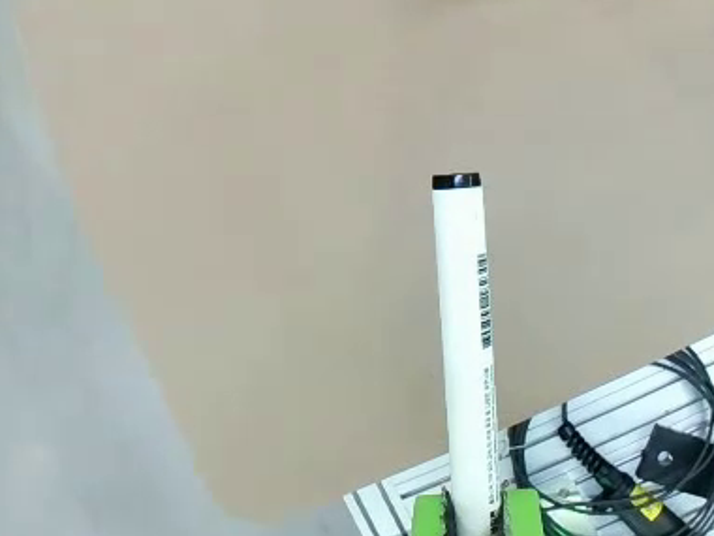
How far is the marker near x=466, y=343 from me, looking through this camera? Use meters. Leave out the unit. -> 0.125
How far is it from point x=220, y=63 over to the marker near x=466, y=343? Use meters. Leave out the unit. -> 0.494
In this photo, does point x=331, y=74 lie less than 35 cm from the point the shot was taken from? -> No.
